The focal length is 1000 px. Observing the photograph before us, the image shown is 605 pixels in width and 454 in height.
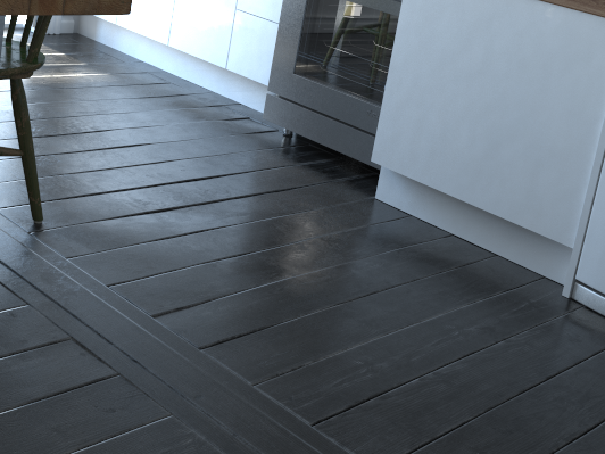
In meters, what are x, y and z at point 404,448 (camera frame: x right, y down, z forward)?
(0.20, 0.43, 2.04)

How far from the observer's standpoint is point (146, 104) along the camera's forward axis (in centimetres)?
407

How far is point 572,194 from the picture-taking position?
2.83m

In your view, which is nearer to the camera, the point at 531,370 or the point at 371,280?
the point at 531,370

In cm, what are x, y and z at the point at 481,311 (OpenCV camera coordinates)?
(48, 22, 271)

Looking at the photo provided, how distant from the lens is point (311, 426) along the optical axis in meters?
2.08

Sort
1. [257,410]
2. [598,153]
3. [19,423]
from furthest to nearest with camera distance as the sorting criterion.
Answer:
[598,153], [257,410], [19,423]

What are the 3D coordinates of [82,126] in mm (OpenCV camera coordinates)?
(-786, -361, 3639)

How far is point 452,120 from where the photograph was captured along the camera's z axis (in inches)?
121

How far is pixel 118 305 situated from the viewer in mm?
2408

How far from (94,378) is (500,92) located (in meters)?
1.48

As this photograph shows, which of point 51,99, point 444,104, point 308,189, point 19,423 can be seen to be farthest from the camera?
point 51,99

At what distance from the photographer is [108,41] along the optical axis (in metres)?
4.92

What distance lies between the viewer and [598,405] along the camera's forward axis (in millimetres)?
2329

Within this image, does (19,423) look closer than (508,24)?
Yes

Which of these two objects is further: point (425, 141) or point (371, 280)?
point (425, 141)

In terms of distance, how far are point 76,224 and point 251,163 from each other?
2.96ft

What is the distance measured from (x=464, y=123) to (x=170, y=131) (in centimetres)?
123

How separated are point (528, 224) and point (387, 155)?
1.84ft

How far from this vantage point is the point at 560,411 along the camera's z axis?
2277mm

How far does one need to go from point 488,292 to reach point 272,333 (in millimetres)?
732

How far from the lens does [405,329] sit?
253cm

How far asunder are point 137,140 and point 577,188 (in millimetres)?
1582
